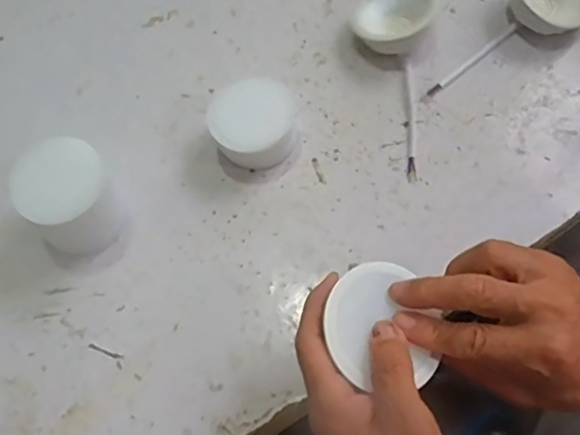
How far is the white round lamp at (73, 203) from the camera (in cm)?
40.8
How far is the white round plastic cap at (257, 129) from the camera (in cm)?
44.6
